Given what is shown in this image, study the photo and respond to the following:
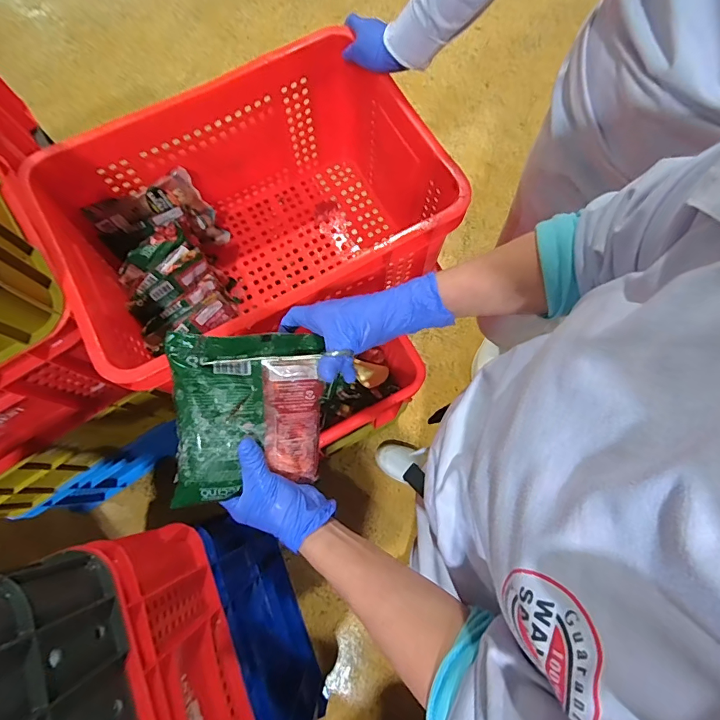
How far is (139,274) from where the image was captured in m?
0.666

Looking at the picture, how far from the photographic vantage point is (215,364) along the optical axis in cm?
39.2

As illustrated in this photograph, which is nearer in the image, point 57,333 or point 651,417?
point 651,417

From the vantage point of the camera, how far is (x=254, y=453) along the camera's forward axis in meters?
0.379

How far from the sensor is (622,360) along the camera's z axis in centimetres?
21.9

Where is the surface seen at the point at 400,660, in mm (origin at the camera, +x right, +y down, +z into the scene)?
(30, 225, 324)

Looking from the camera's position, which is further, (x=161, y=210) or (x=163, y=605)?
(x=161, y=210)

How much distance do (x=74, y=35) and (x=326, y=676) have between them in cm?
216.7

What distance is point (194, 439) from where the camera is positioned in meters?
0.382

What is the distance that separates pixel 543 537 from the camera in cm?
22.2

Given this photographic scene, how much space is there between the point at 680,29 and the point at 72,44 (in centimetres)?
188.0

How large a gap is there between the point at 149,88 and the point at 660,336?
1.794 metres

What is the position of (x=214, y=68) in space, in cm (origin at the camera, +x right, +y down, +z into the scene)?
(-50.9, -101.9, 152.3)

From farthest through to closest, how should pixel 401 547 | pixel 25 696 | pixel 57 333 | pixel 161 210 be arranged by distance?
1. pixel 401 547
2. pixel 161 210
3. pixel 57 333
4. pixel 25 696

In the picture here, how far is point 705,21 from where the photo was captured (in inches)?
12.97

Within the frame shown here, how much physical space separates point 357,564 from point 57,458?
726 mm

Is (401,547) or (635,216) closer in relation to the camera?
(635,216)

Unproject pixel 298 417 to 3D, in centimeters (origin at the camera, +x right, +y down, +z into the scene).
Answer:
(-5.7, 5.4, 40.4)

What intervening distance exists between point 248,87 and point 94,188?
0.882ft

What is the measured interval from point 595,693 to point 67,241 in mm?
676

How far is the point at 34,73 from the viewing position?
4.764ft

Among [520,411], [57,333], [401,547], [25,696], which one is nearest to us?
[520,411]

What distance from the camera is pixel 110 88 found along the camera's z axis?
148.2 cm
